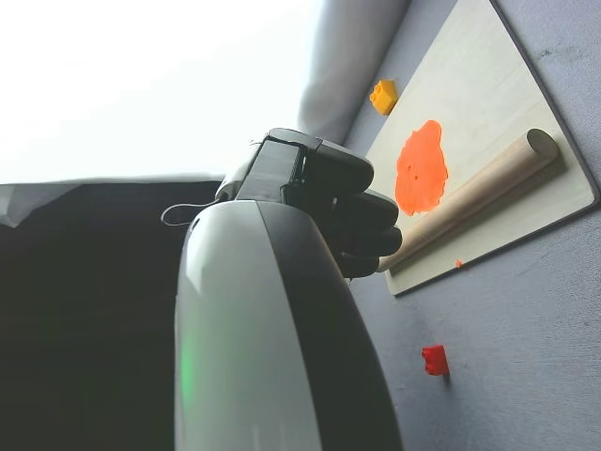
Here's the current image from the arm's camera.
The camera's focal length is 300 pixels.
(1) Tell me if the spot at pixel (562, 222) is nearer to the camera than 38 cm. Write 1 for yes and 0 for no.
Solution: 1
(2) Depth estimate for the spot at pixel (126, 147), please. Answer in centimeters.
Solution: 53.4 cm.
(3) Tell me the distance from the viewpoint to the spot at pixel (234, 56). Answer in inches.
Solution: 15.9 in.
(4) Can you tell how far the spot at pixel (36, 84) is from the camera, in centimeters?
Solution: 40.1 cm.
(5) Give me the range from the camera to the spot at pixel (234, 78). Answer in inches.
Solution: 17.1 in.
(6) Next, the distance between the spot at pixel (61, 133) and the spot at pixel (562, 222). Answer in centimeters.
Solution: 69.0 cm.
